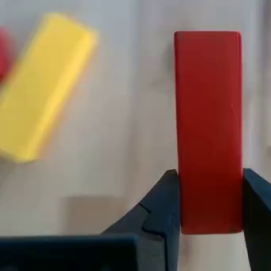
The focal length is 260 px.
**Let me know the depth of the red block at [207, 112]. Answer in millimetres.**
87

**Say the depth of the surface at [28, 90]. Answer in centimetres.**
16.2

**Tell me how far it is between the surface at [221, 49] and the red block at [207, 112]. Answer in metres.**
0.023

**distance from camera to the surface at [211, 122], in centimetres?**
8.7

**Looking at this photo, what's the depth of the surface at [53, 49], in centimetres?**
16.5

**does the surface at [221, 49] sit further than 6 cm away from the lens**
yes

